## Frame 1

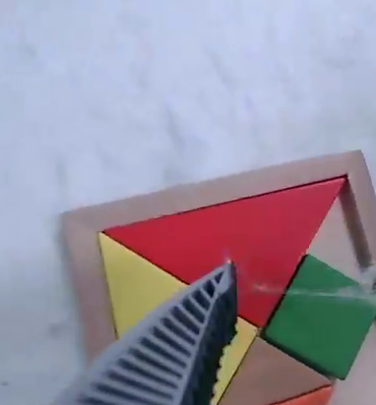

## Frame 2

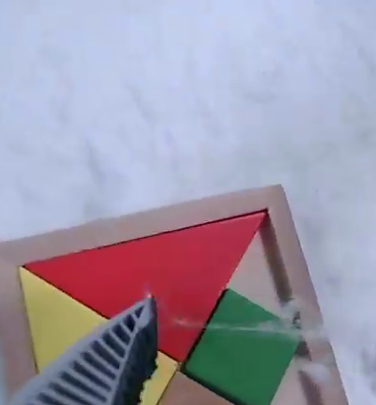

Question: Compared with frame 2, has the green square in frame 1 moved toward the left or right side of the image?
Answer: right

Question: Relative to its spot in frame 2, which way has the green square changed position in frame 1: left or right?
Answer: right

